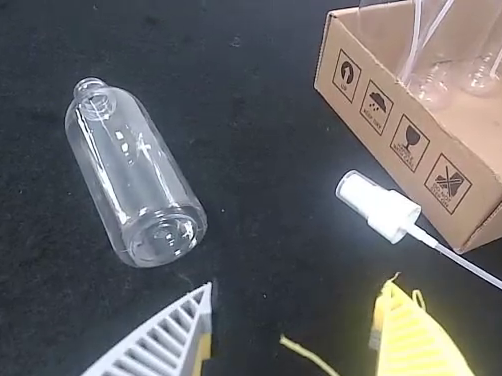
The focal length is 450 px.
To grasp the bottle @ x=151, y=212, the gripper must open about 4.2 centimetres.
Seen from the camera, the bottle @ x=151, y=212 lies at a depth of 19.2 centimetres.
